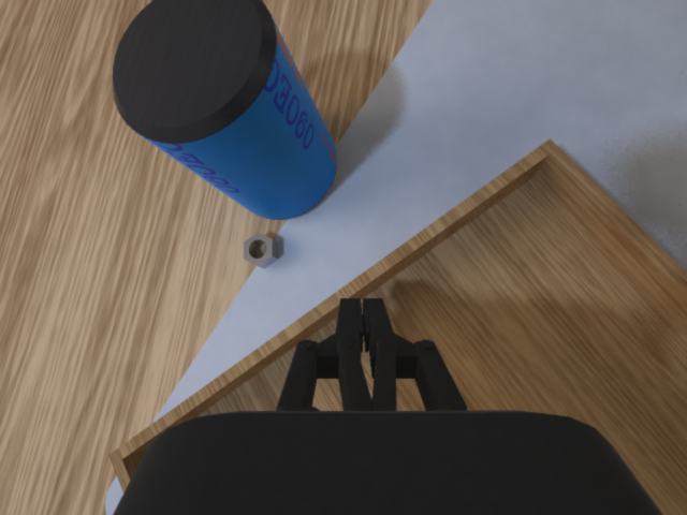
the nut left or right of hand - left
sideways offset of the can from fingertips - left by 5.2 centimeters
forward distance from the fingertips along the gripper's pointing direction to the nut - 7.4 centimeters
